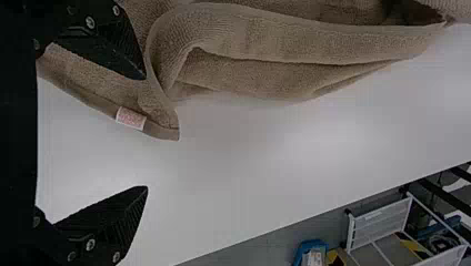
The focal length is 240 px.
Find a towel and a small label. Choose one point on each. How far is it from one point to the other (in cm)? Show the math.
Towel: pixel (250, 39), depth ≈ 23.7 cm
Small label: pixel (131, 118), depth ≈ 24.7 cm
Difference in the image plane ≈ 14.4 cm
Depth difference = 24.7 - 23.7 = 1.0 cm
Straight-line distance = √(difference in the image plane² + depth difference²) = √(14.4² + 1.0²) = 14.4 cm
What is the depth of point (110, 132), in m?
0.265
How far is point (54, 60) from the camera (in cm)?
22.2
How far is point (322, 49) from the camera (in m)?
0.259
